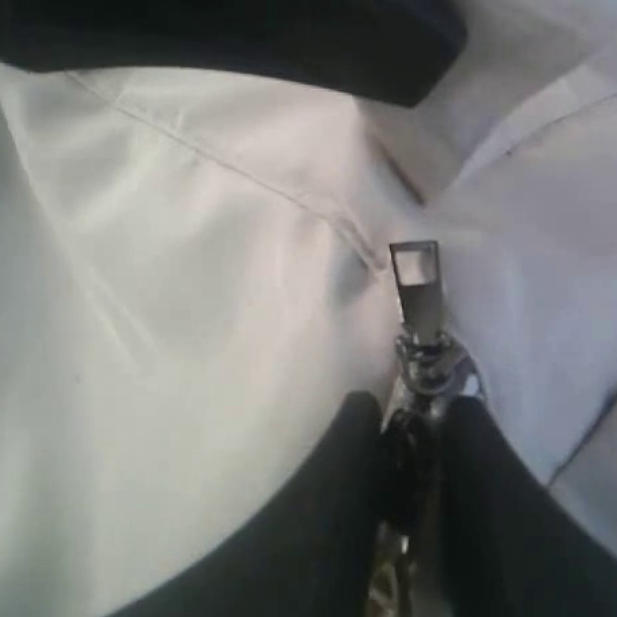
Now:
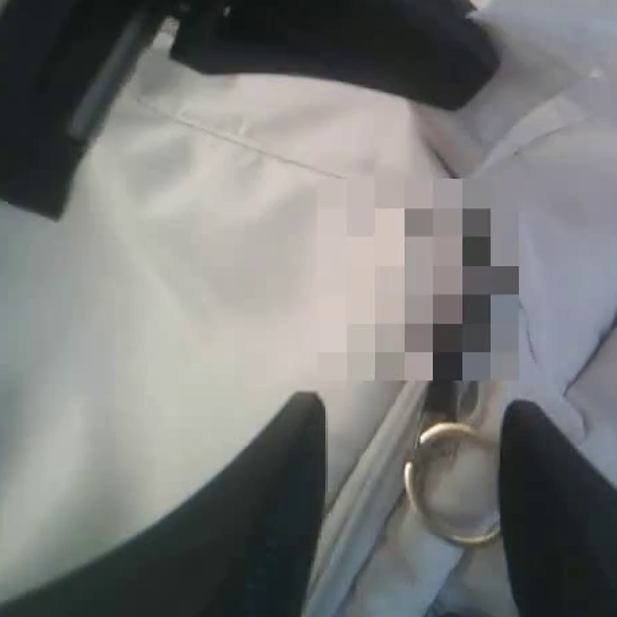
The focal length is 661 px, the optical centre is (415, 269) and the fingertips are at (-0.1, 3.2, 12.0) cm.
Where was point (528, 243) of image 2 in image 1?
[513, 280]
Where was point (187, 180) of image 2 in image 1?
[121, 186]
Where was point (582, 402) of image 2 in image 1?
[573, 496]
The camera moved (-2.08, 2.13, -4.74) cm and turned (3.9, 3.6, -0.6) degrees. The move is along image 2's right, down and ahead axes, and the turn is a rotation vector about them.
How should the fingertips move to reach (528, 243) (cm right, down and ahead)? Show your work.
Match in image 1: (513, 280)
Lens distortion: small
With the camera's turn undone = (513, 280) rotated by (-3.9, -3.6, 0.6) degrees = (471, 326)
Disparity in y = 326 − 243 = 83 px
Pixels from centre = 326 − 269 = 57 px
Depth = (focal length × move down − pixels from centre × move ahead) ÷ disparity = (661 × 2.13 − 57 × (-4.74)) ÷ 83 = (1407.93 − (-270.18)) ÷ 83 = 1678.11 ÷ 83 = 20.2 cm
Right of the camera = (x − centre x) × depth ÷ focal length = (528 − 415) × 20.2 ÷ 661 = 3.5 cm
Down from the camera = (y − centre y) × depth ÷ focal length = (243 − 269) × 20.2 ÷ 661 = -0.8 cm
Offset = (right, down, depth) − fingertips = (3.5, -0.8, 20.2) − (-0.1, 3.2, 12.0) = (3.6, -4.0, 8.2) cm
Is that point where the fingertips would close? no
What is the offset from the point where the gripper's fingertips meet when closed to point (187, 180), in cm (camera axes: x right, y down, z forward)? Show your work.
Match in image 1: (121, 186)
Lens distortion: small
With the camera's turn undone = (121, 186) rotated by (-3.9, -3.6, 0.6) degrees = (73, 226)
Disparity in x = 73 − 187 = -114 px
Pixels from centre = 73 − 415 = -342 px
Depth = (focal length × move right − pixels from centre × move ahead) ÷ disparity = (661 × (-2.08) − (-342) × (-4.74)) ÷ (-114) = (-1374.88 − 1621.08) ÷ (-114) = -2995.96 ÷ (-114) = 26.3 cm
Right of the camera = (x − centre x) × depth ÷ focal length = (187 − 415) × 26.3 ÷ 661 = -9.1 cm
Down from the camera = (y − centre y) × depth ÷ focal length = (180 − 269) × 26.3 ÷ 661 = -3.5 cm
Offset = (right, down, depth) − fingertips = (-9.1, -3.5, 26.3) − (-0.1, 3.2, 12.0) = (-9.0, -6.7, 14.3) cm
Is that point where the fingertips would close? no
